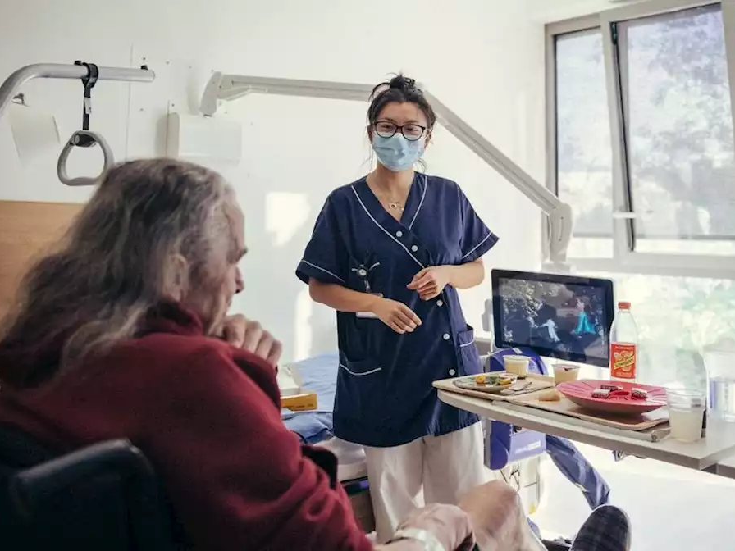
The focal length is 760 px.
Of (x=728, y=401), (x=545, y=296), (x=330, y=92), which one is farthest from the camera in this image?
(x=330, y=92)

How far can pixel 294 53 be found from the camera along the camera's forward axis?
2.89 meters

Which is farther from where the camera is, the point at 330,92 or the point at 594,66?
the point at 594,66

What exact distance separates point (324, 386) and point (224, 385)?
5.39ft

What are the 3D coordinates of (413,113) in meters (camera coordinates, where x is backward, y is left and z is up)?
(-1.85, -0.11, 0.40)

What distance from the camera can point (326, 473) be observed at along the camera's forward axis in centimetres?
103

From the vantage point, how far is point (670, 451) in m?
1.30

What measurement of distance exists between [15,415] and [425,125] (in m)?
1.27

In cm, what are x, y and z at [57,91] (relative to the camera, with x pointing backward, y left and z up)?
(-230, 93, 56)

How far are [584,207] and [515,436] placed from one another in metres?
2.31

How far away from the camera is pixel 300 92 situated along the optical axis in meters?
2.28

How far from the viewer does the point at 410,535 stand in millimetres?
1027

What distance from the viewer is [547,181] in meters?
4.12

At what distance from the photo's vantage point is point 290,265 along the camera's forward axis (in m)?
2.89

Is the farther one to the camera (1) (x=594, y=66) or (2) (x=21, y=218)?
(1) (x=594, y=66)

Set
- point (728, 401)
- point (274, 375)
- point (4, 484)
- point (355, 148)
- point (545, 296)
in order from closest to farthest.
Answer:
point (4, 484) → point (274, 375) → point (728, 401) → point (545, 296) → point (355, 148)

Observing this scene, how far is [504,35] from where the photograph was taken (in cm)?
381

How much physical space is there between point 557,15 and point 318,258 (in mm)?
2680

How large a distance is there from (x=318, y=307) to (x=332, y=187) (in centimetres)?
49

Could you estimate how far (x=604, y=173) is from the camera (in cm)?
397

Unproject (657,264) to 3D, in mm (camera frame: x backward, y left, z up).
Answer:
(-3767, -1447, 55)

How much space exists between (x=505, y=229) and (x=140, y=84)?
6.49 ft

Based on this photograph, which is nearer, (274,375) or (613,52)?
(274,375)
